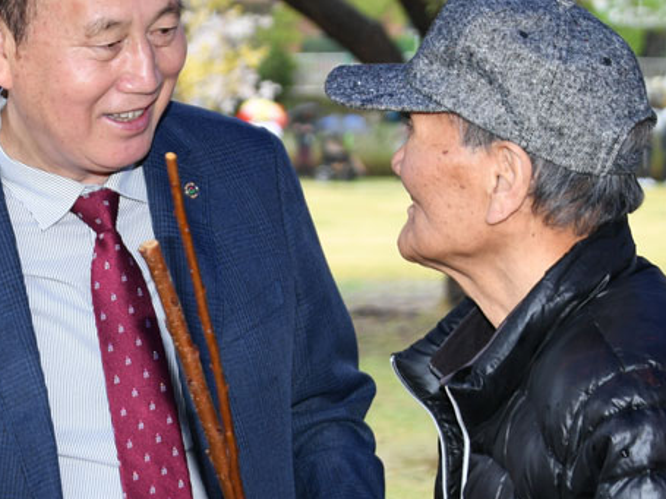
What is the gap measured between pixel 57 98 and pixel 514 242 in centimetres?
81

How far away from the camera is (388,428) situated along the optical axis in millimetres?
11441

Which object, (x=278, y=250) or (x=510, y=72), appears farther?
(x=278, y=250)

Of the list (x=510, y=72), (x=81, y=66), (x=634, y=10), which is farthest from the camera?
(x=634, y=10)

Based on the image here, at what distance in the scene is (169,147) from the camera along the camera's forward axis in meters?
2.74

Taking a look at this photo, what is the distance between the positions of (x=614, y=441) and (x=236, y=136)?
1172 mm

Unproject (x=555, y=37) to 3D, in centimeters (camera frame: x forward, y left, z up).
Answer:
(206, -27, 25)

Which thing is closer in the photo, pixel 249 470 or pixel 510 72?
pixel 510 72

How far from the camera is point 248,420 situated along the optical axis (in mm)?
2565

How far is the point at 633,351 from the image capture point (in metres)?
1.88

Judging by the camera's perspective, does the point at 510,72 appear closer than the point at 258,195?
Yes

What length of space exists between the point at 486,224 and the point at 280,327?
640 millimetres

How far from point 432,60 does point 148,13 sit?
2.03 feet

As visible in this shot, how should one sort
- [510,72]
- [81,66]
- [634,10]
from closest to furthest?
1. [510,72]
2. [81,66]
3. [634,10]

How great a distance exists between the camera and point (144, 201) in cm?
268

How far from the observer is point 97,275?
2.54m

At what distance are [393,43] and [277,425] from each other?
11390 mm

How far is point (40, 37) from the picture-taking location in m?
2.55

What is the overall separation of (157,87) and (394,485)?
7.26 metres

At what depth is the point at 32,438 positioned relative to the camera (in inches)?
94.4

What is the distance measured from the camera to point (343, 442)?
2.72m

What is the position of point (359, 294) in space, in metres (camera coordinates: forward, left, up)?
(18.28, -0.28, -0.49)

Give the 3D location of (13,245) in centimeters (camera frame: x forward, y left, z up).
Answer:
(253, 48, 1)
